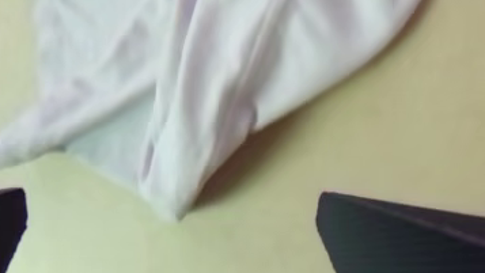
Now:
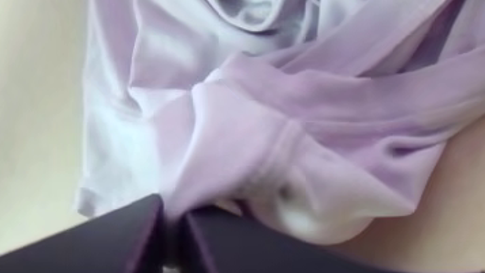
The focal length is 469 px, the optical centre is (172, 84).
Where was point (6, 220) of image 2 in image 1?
out of view
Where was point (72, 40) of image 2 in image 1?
out of view
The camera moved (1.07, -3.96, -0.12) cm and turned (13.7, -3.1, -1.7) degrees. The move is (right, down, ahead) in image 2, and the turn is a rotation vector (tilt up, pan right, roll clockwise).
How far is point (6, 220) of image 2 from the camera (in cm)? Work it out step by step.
Same point in image 1: out of view, so can't triangulate
Depth ~ 36.6 cm
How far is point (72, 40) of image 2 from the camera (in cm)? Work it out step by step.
Same point in image 1: out of view, so can't triangulate
Depth ~ 35.8 cm
